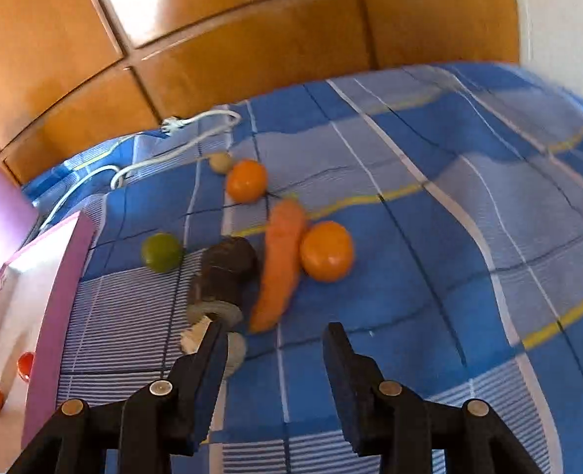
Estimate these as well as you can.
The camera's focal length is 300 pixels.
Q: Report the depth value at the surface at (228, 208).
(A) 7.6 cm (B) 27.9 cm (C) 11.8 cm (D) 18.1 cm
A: B
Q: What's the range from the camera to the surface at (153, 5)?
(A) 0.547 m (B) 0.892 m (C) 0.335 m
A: C
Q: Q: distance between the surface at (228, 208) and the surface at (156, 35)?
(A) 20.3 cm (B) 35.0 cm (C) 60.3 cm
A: B
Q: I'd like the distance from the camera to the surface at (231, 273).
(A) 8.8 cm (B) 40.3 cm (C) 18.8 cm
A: C
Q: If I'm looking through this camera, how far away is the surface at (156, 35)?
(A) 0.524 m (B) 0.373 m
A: B
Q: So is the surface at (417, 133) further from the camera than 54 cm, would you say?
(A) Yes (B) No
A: B
